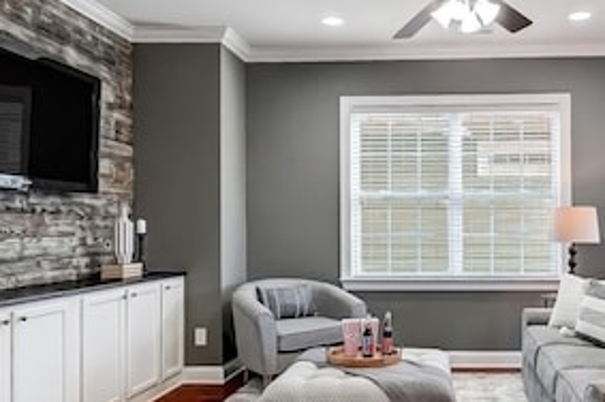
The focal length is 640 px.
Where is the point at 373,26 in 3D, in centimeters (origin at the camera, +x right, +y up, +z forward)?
(56, 130, 482)

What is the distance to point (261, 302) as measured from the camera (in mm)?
4972

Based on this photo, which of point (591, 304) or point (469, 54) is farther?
point (469, 54)

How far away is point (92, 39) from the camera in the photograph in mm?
4846

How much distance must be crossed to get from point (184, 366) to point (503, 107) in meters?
3.26

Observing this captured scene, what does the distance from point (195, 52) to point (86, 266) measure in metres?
1.79

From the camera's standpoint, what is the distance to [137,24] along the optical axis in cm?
516

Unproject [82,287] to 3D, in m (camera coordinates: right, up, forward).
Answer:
(-1.19, -0.50, 3.97)

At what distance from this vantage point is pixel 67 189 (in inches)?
172

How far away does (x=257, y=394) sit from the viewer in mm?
4611

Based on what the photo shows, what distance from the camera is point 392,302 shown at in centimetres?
534

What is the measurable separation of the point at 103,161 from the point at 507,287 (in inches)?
127

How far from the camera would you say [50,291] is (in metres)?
3.67

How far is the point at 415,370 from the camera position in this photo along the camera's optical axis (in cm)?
306

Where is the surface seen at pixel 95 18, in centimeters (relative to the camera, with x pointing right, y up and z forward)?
(-135, 124, 484)

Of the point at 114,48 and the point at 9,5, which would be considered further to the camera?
the point at 114,48

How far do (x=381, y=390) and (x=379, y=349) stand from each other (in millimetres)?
492

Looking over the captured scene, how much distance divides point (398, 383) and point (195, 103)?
3.07 m

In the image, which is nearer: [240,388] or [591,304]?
[591,304]

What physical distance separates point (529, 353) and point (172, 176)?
2.99 meters

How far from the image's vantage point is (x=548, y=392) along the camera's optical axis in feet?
9.98
